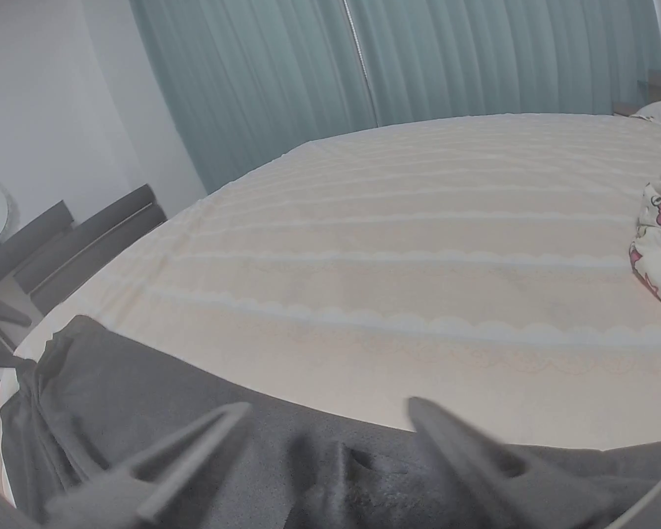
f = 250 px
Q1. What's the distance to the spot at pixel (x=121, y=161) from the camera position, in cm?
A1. 158.4 centimetres

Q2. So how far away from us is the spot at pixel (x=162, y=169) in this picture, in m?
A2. 1.819 metres

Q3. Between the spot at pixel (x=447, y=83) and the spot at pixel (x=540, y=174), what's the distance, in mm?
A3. 1171 millimetres

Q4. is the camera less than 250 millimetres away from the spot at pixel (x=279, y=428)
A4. Yes

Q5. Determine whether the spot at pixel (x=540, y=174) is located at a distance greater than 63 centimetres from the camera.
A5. No

